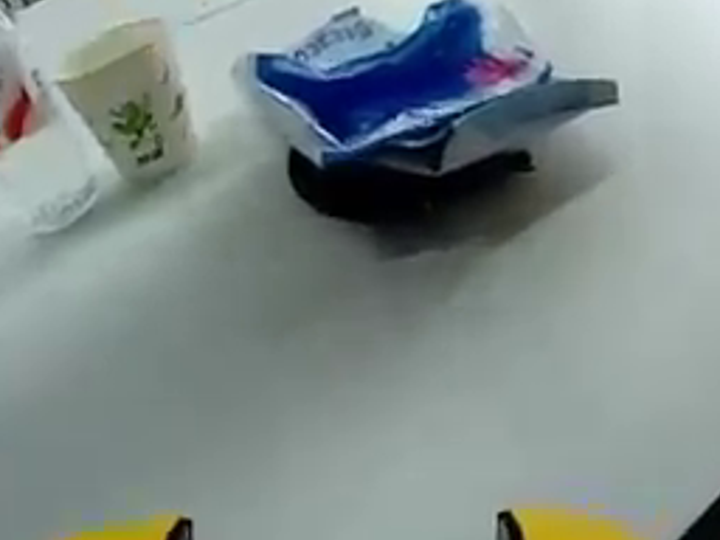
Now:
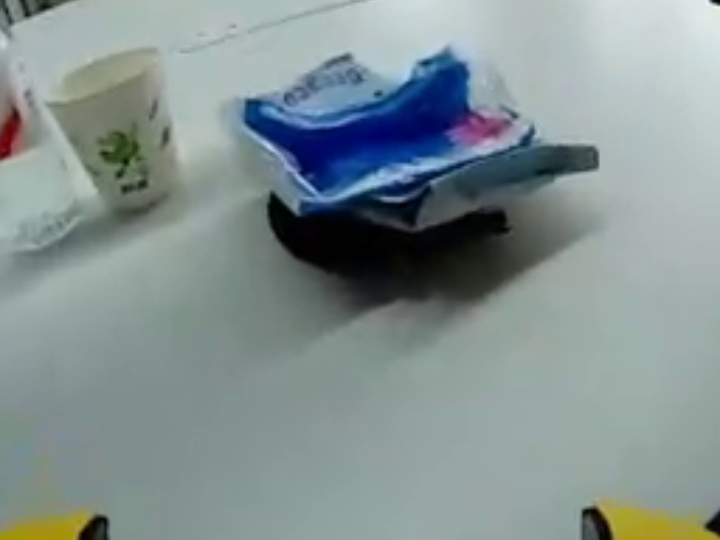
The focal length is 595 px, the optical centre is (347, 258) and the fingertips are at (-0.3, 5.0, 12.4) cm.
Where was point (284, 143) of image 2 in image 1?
[300, 95]
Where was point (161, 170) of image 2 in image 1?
[175, 139]
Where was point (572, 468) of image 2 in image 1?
[607, 418]
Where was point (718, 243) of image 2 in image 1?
out of view
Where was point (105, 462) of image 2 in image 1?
[144, 442]
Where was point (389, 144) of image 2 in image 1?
[406, 91]
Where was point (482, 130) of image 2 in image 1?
[498, 71]
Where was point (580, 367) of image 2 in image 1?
[613, 304]
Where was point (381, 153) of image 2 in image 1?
[398, 100]
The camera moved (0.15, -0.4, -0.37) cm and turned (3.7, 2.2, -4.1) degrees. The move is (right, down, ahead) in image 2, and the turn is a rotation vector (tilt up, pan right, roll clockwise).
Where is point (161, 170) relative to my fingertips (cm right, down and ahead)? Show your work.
In image 1: (175, 139)
Lens distortion: small
Corrected for the turn = (175, 139) rotated by (-3.7, -2.2, 4.1) degrees = (160, 165)
Shift in y = 165 - 170 = -5 px, too small to triangulate
Depth ≈ 33.4 cm
Right of the camera ≈ -10.9 cm
Down from the camera ≈ -5.2 cm
From the fingertips = (right, down, depth) - fingertips = (-10.9, -5.2, 33.4) - (-0.3, 5.0, 12.4) = (-10.6, -10.2, 21.0) cm
Between the fingers? no
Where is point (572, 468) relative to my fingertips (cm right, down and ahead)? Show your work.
In image 1: (607, 418)
Lens distortion: too large to triangulate
Depth ≈ 18.2 cm
Right of the camera ≈ 7.6 cm
Down from the camera ≈ 7.1 cm
From the fingertips = (right, down, depth) - fingertips = (7.6, 7.1, 18.2) - (-0.3, 5.0, 12.4) = (7.9, 2.1, 5.8) cm
Between the fingers? no
